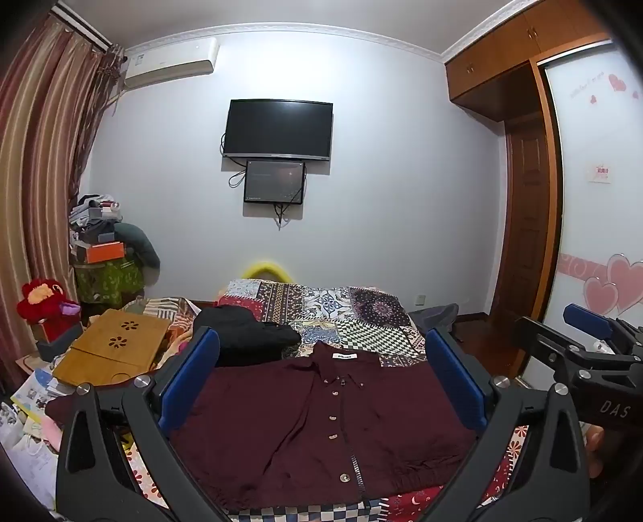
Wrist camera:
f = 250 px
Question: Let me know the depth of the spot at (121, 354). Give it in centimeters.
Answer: 55.8

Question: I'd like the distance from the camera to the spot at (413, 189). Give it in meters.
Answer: 1.757

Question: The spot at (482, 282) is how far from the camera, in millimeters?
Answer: 2050

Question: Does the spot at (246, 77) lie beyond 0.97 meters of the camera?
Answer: Yep

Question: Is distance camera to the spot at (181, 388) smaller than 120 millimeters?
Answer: Yep

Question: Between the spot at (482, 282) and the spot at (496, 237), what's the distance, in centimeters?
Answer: 46.6

